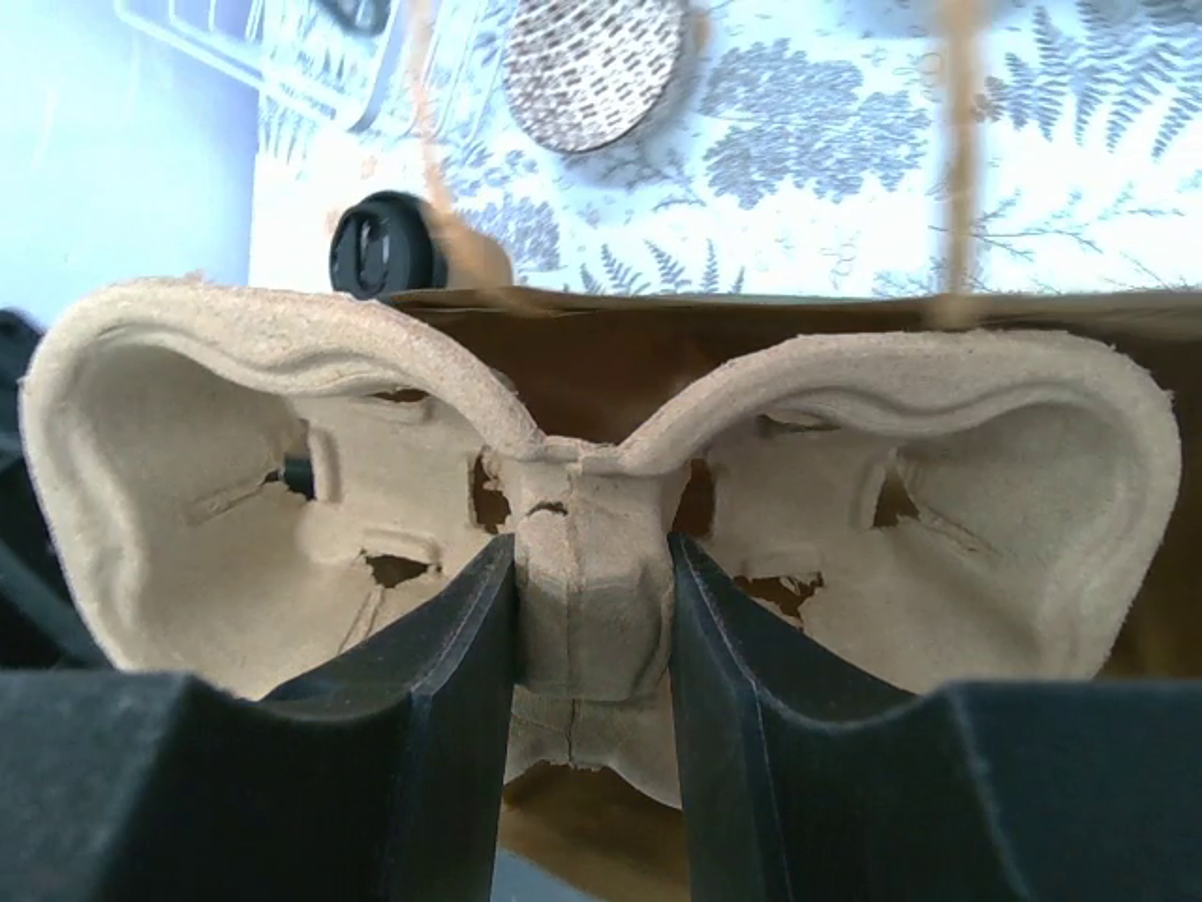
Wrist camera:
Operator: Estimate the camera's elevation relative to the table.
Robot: 16.1 inches.
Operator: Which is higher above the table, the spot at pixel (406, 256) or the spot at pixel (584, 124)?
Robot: The spot at pixel (406, 256).
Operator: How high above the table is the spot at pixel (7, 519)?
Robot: 13.2 inches.
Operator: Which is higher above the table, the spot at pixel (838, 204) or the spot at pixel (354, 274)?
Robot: The spot at pixel (354, 274).
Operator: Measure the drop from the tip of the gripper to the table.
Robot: 11.2 inches.
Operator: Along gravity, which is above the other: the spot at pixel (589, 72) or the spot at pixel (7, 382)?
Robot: The spot at pixel (7, 382).
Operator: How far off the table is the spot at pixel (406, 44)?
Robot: 0.0 inches.
